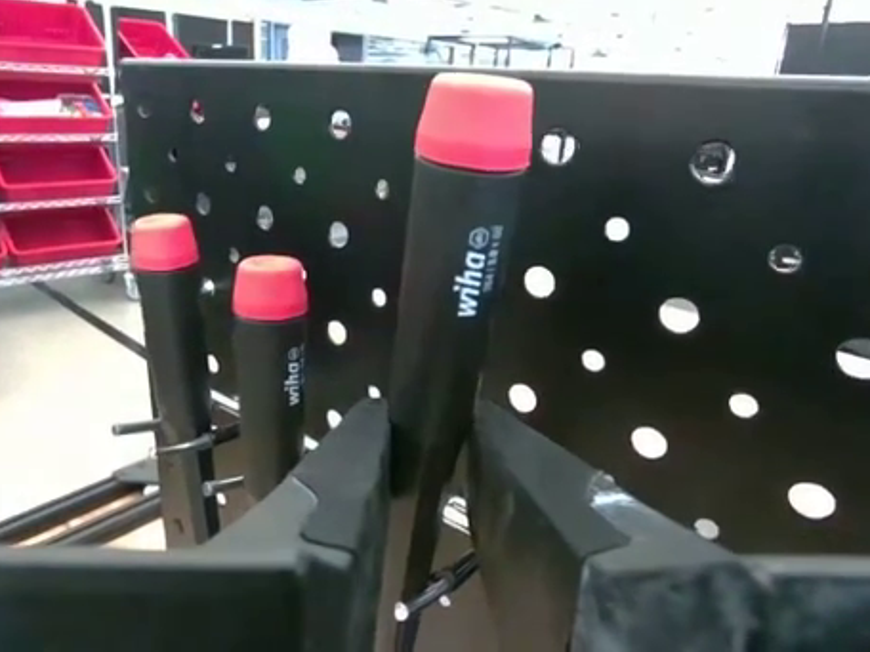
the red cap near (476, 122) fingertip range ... 0.054m
